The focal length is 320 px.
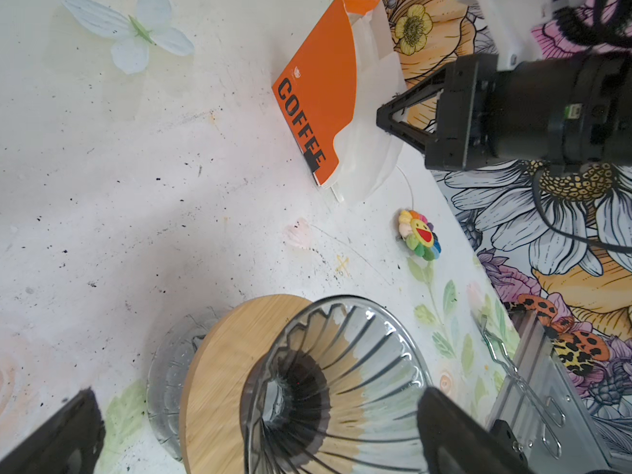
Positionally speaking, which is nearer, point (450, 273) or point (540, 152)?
point (540, 152)

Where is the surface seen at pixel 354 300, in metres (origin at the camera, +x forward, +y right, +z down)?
(0.165, 0.017, 0.028)

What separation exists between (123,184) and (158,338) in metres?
0.125

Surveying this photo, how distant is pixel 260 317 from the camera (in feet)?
0.627

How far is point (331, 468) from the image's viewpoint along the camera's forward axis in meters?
0.183

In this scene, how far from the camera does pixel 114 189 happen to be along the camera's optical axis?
0.249 metres

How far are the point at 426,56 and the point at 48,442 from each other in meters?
0.622

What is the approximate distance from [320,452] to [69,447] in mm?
150

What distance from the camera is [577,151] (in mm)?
210

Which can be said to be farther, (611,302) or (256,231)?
(611,302)

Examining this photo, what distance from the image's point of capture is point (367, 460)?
183mm

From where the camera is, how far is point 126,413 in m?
0.224

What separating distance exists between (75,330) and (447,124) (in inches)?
11.45

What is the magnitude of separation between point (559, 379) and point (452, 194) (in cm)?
34.1

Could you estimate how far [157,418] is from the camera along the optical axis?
0.237 m

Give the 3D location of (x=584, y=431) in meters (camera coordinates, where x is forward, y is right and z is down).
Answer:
(0.647, 0.440, 0.304)

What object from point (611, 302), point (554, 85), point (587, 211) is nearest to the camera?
point (554, 85)

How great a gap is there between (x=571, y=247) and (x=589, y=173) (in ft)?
0.367

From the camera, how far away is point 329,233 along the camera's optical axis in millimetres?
388

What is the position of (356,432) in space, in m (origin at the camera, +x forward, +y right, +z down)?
(0.193, 0.021, 0.102)

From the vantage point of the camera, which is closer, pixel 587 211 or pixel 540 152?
pixel 540 152

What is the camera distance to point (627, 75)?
0.616ft

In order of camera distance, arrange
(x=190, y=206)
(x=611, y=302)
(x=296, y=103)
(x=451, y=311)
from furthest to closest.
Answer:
(x=611, y=302) > (x=451, y=311) > (x=296, y=103) > (x=190, y=206)
